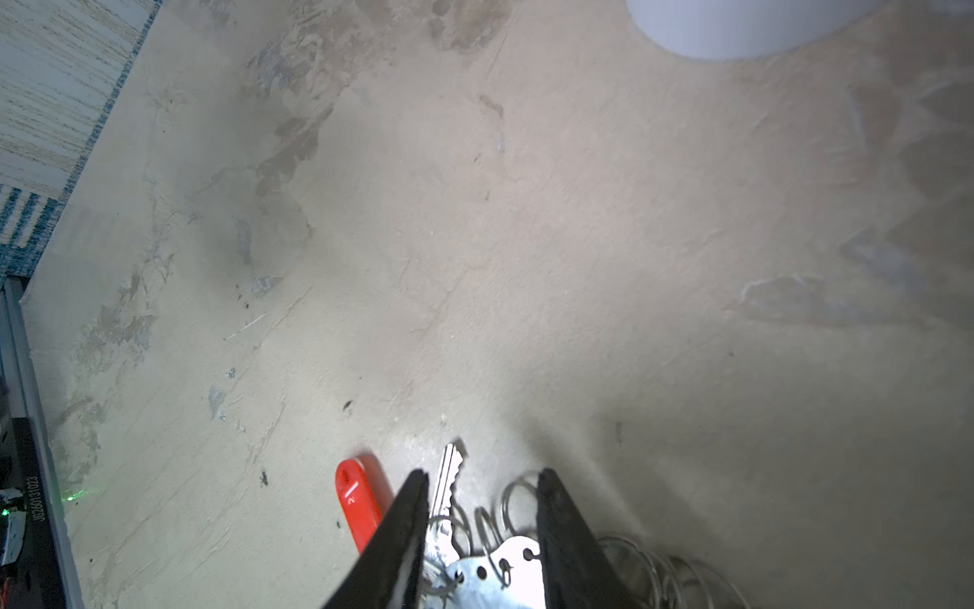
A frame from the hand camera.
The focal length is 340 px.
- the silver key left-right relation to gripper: left
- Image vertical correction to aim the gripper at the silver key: down
